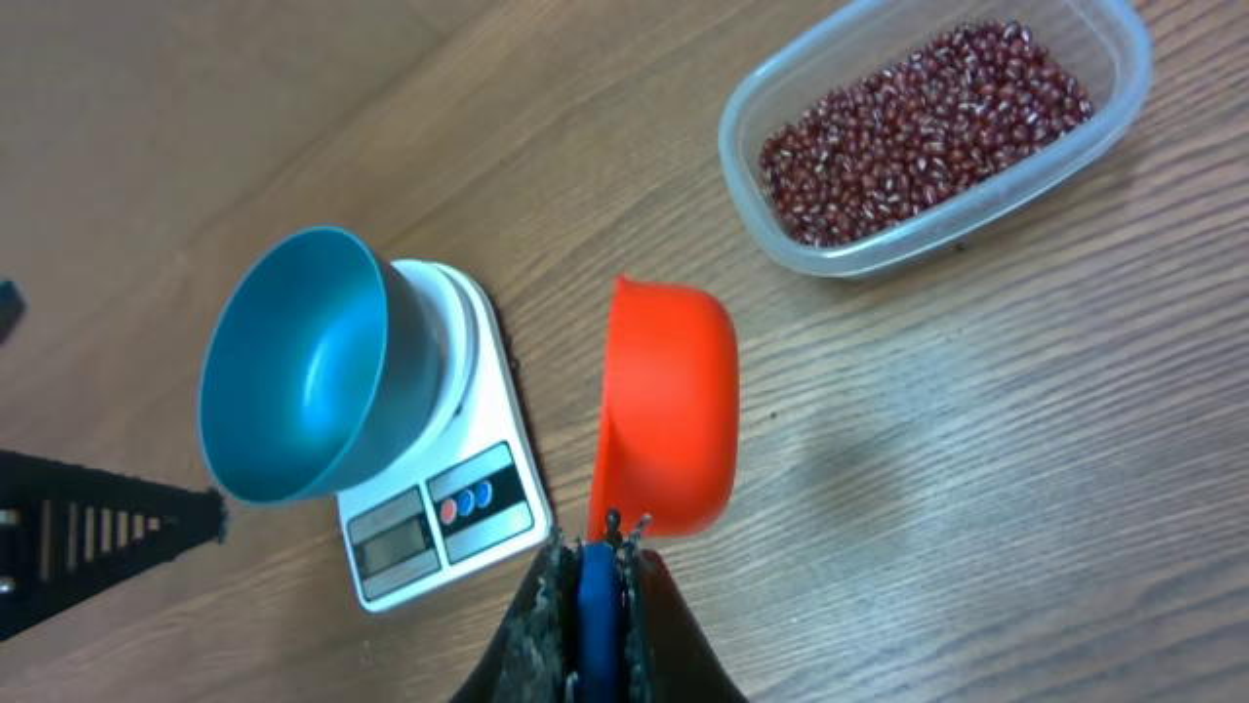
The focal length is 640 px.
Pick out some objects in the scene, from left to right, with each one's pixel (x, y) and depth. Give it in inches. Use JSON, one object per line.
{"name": "teal bowl", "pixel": [321, 368], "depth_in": 17.4}
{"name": "white kitchen scale", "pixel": [467, 495], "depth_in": 15.2}
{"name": "clear plastic container", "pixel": [1105, 43], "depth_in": 9.6}

